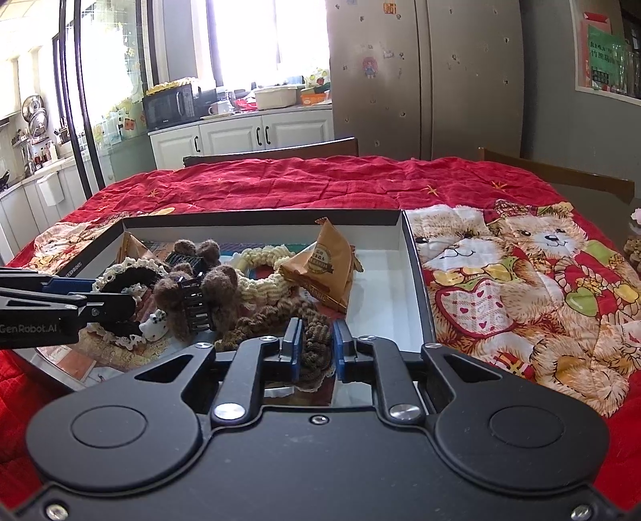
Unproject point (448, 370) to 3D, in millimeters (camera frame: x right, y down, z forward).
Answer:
(35, 32, 70)

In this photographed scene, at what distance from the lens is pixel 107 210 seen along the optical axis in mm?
450

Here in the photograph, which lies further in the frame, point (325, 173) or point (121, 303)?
point (325, 173)

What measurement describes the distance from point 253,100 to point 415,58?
113.4 cm

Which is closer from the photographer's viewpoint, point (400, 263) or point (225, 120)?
point (400, 263)

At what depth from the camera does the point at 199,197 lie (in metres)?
0.44

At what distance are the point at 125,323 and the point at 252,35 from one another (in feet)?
7.60

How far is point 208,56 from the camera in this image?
1821 mm

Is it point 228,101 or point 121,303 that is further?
point 228,101

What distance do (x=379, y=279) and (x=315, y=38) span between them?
211.4 cm

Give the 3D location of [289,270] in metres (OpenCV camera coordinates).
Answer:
(-0.021, 0.013, 0.211)

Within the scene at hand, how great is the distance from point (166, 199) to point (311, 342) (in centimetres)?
41.5

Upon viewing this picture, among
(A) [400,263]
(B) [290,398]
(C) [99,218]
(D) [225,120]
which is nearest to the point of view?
(B) [290,398]

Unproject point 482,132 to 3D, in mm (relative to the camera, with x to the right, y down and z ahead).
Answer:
(743, -544, 1129)

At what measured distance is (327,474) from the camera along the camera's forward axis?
0.130 feet

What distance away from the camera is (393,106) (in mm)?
1165

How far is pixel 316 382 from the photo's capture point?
0.14m

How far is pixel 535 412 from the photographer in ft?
0.15

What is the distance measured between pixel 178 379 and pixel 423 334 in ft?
0.41

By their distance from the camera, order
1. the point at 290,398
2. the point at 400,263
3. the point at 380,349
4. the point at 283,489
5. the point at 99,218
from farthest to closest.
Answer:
the point at 99,218
the point at 400,263
the point at 290,398
the point at 380,349
the point at 283,489

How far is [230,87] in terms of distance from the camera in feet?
6.14

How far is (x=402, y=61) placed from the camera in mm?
1050

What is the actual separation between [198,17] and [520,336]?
2.58 metres
